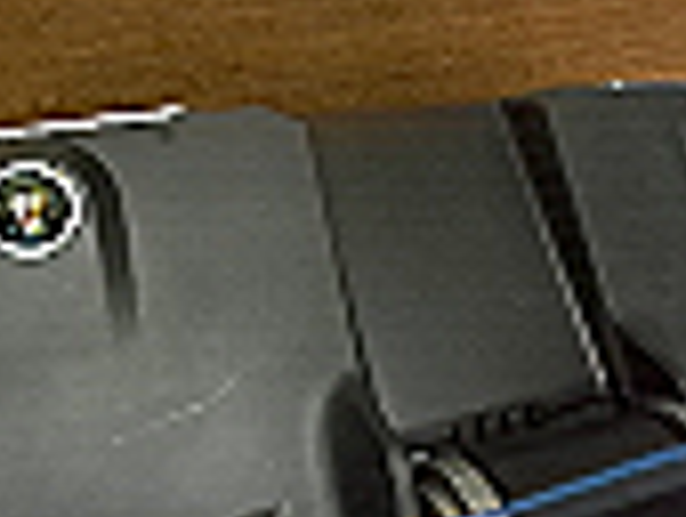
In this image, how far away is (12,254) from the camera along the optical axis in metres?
0.418

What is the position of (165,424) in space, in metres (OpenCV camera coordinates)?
(-0.099, 0.093, 0.424)

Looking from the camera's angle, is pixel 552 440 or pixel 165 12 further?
pixel 165 12

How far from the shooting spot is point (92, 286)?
430 millimetres

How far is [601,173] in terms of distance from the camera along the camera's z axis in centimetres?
54.3

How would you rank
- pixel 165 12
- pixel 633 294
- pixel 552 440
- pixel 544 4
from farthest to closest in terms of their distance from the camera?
1. pixel 544 4
2. pixel 165 12
3. pixel 633 294
4. pixel 552 440

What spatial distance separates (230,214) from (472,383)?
0.655 ft

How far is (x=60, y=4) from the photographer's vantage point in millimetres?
745

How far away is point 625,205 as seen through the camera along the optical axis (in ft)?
1.779

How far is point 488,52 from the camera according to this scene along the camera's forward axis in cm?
87.6

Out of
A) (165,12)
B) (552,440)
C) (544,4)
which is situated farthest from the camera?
(544,4)

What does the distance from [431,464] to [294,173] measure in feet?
0.660

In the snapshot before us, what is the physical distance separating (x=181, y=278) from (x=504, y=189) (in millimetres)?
259

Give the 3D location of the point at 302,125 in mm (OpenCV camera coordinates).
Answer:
(-26, -89, 488)

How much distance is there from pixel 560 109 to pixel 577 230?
0.317 ft

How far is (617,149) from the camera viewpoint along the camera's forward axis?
1.817ft

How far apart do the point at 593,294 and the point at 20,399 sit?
375 mm

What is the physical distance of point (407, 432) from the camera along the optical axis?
1.572 feet

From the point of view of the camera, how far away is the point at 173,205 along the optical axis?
1.490 feet

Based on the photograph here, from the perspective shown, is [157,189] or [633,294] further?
[633,294]

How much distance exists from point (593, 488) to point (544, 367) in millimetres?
155

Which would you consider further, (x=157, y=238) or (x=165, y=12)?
(x=165, y=12)

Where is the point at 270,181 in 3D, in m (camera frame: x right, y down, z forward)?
(-0.046, -0.050, 0.474)
